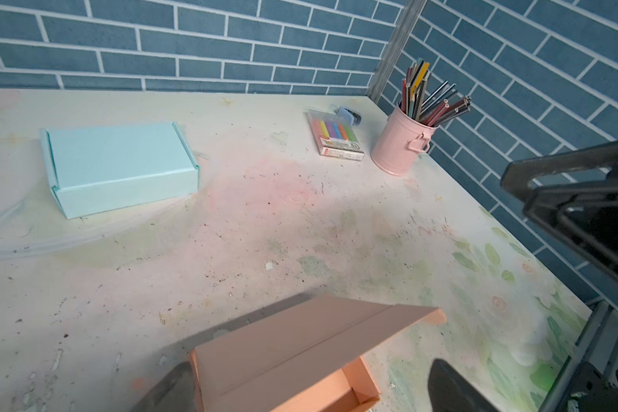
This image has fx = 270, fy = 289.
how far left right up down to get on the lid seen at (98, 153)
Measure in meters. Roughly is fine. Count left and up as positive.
(0.25, 0.00)
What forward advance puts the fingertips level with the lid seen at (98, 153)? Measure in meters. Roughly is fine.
0.27
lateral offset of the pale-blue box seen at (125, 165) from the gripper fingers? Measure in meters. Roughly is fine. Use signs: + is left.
0.22
